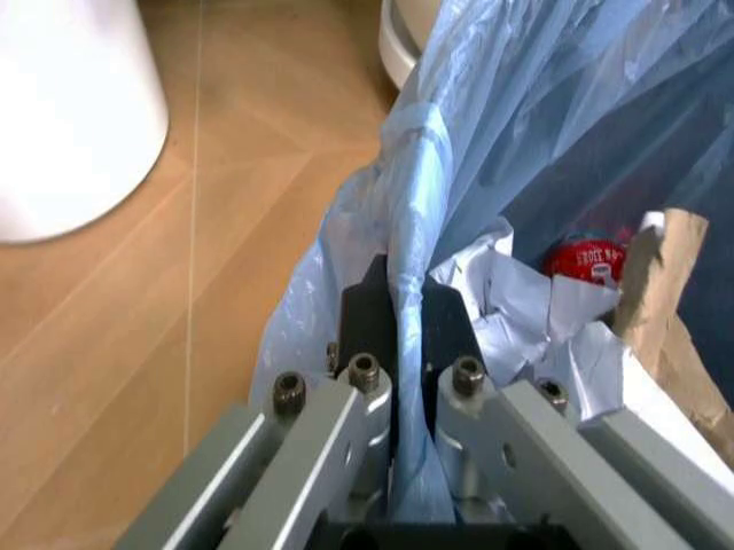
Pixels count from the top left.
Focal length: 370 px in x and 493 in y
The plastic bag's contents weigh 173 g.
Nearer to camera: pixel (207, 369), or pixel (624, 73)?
pixel (624, 73)

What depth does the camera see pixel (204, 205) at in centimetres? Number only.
59.4

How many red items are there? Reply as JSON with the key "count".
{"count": 1}

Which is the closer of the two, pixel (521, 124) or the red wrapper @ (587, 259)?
pixel (521, 124)

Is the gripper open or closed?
The gripper is closed on the edge of a plastic bag.

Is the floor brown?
Yes, it's brown.

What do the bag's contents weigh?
173 g

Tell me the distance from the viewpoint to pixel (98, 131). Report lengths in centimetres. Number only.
49.9

